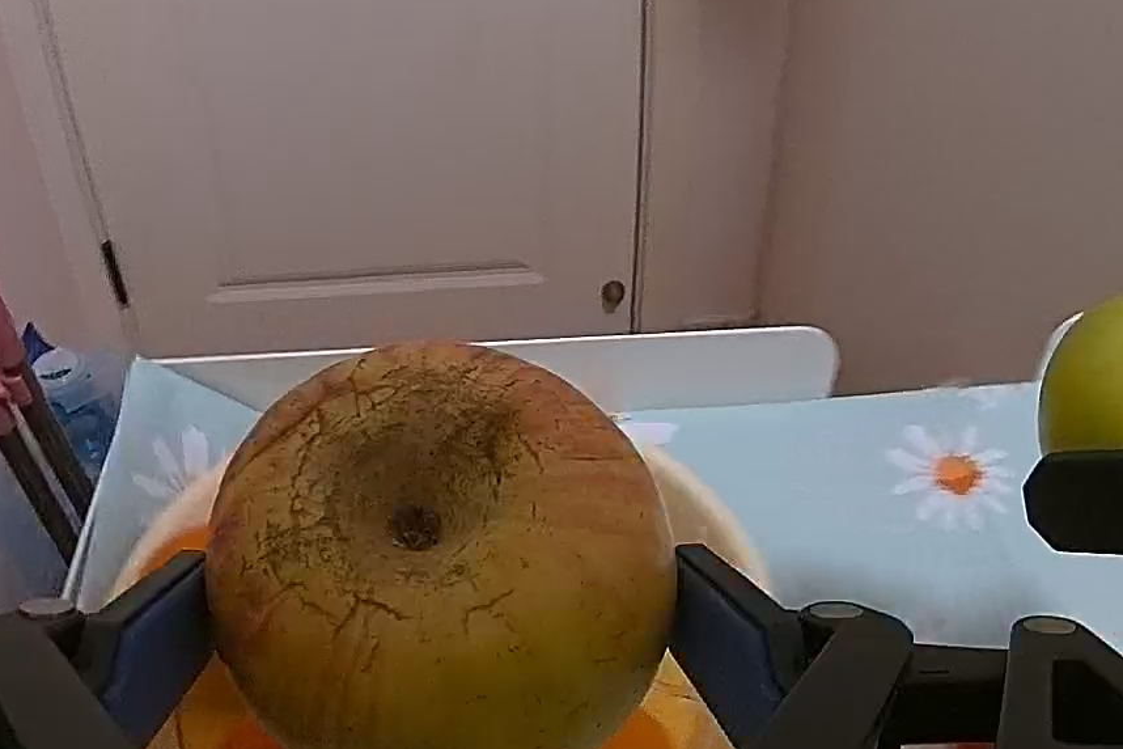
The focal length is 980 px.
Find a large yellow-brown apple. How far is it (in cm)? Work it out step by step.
Pixel: (437, 538)
Edges: (245, 699), (634, 448)
Apparent size = sqrt((634 - 245)^2 + (699 - 448)^2) = 463 px
True size ≈ 6.4 cm
Depth = focal length * true size / apparent size = 980 * 6.4 / 463 = 13.5 cm
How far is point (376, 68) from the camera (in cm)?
119.5
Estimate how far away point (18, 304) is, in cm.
119.4
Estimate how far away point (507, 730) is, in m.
0.116
